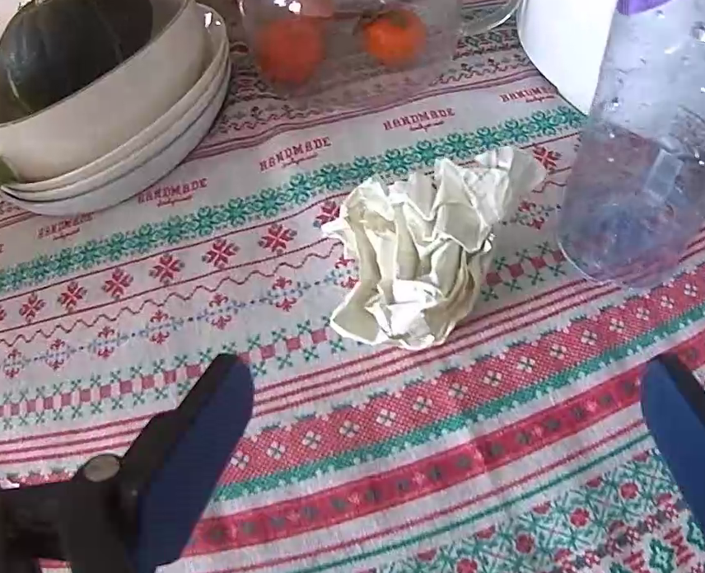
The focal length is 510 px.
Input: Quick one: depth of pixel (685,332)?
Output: 18.2 centimetres
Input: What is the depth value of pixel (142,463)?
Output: 8.0 centimetres
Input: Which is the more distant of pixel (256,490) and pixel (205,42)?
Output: pixel (205,42)
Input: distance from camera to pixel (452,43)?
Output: 27.7 centimetres
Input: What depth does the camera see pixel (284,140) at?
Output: 26.7 centimetres
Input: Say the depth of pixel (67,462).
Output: 18.6 centimetres
